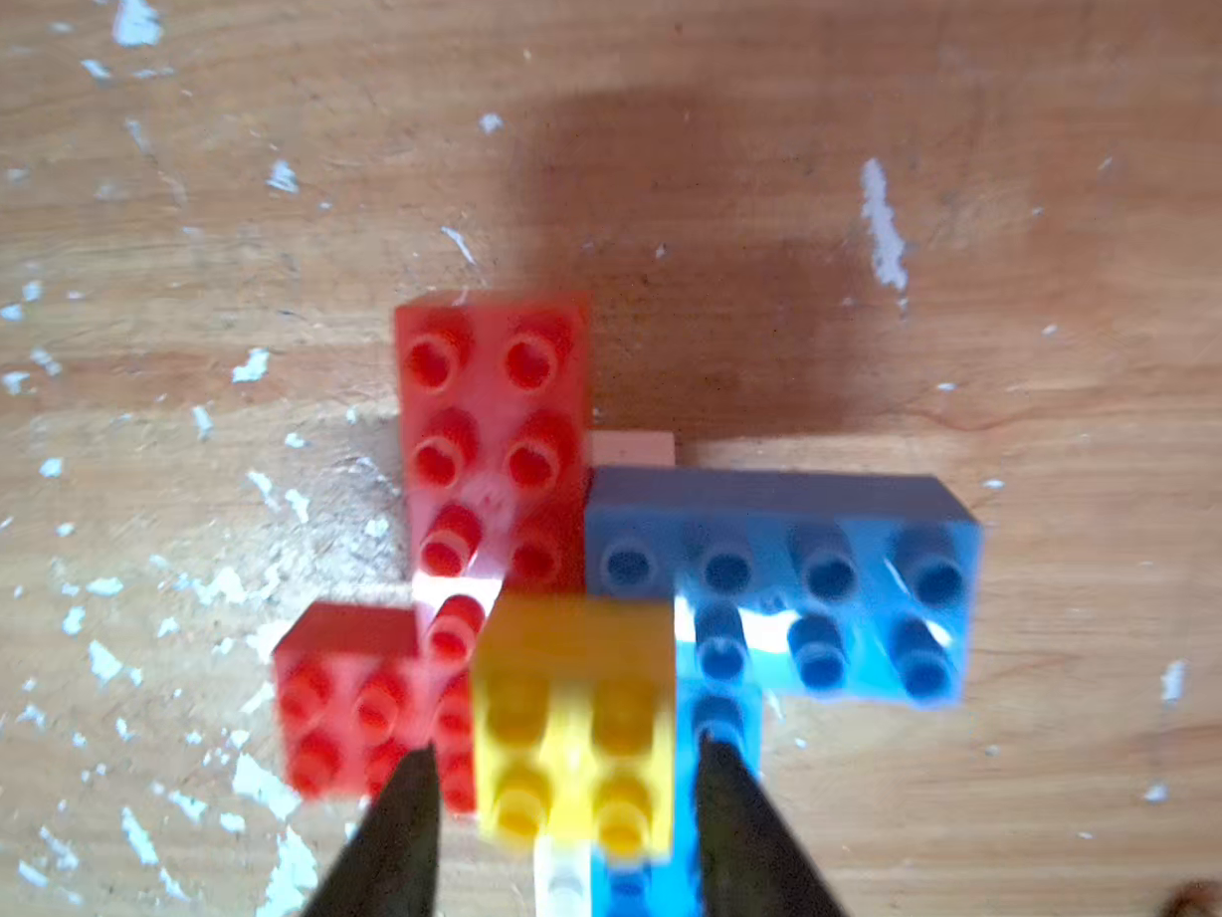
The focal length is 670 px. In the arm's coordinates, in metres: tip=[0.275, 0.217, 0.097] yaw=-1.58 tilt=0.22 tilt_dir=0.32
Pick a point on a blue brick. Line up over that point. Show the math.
Blue brick: pixel (816, 576)
Spot straight below the gripper: (574, 781)
Gap right in the image: about 0.038 m
Gap up in the image: about 0.020 m
Image right, in the arm's axes = (cos(yaw), sin(yaw)) = (cos(-1.58), sin(-1.58)) = (-0.009, -1.000)
Image up, in the arm's axes = (-sin(yaw), cos(yaw)) = (1.000, -0.009)
Move = gap right * image right + gap up * image up = 0.038 * (-0.009, -1.000) + 0.020 * (1.000, -0.009) = (0.020, -0.038) m
Goal = tip + move = (0.275, 0.217) + (0.020, -0.038) = (0.295, 0.179) m
Distance to move = sqrt(0.020^2 + (-0.038)^2) = 0.043 m
Already lined up (within 0.02 m)? 0.043 >= 0.02, so no
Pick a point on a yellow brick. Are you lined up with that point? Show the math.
Yellow brick: pixel (570, 672)
Spot straight below the gripper: (574, 781)
Gap right in the image: about -0.001 m
Gap up in the image: about 0.014 m
Image right, in the arm's axes = (cos(yaw), sin(yaw)) = (cos(-1.58), sin(-1.58)) = (-0.009, -1.000)
Image up, in the arm's axes = (-sin(yaw), cos(yaw)) = (1.000, -0.009)
Move = gap right * image right + gap up * image up = -0.001 * (-0.009, -1.000) + 0.014 * (1.000, -0.009) = (0.014, 0.001) m
Goal = tip + move = (0.275, 0.217) + (0.014, 0.001) = (0.289, 0.218) m
Distance to move = sqrt(0.014^2 + 0.001^2) = 0.014 m
Lined up (within 0.02 m)? 0.014 < 0.02, so yes
